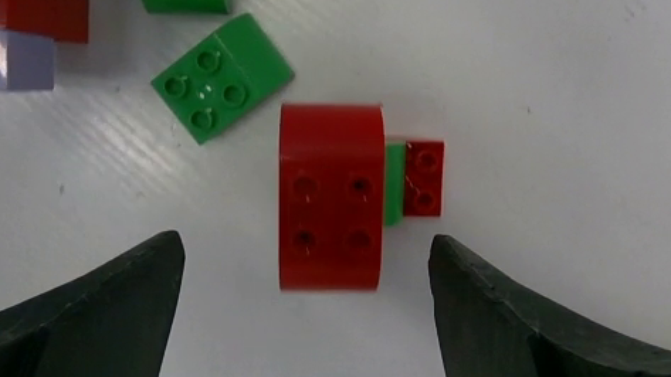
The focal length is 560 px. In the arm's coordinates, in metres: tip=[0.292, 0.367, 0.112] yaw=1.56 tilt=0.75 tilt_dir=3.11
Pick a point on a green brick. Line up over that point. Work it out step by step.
Green brick: at (234, 70)
Spot straight below the gripper: (305, 230)
Error right in the image ≈ -0.028 m
Error up in the image ≈ 0.052 m
Image right, in the arm's axes = (cos(yaw), sin(yaw)) = (cos(1.56), sin(1.56)) = (0.011, 1.000)
Image up, in the arm's axes = (-sin(yaw), cos(yaw)) = (-1.000, 0.011)
Move = error right × image right + error up × image up = -0.028 × (0.011, 1.000) + 0.052 × (-1.000, 0.011) = (-0.052, -0.027) m
Target = tip + move = (0.292, 0.367) + (-0.052, -0.027) = (0.240, 0.340) m
Length of the move = √((-0.052)² + (-0.027)²) = 0.059 m
Lined up before moving (within 0.02 m)? 0.059 ≥ 0.02, so no
